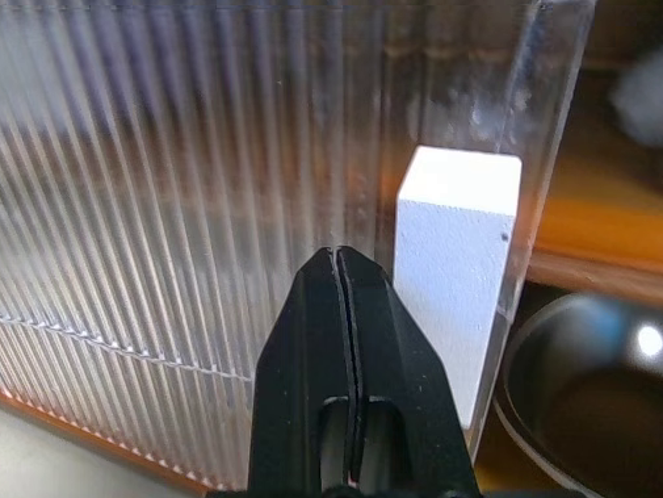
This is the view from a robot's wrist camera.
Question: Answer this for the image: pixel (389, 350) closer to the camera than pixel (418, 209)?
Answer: yep

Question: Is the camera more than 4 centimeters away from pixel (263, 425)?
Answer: yep

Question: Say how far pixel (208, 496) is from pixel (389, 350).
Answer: 3.2 centimeters or so.

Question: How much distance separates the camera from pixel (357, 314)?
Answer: Its depth is about 8.5 centimeters.

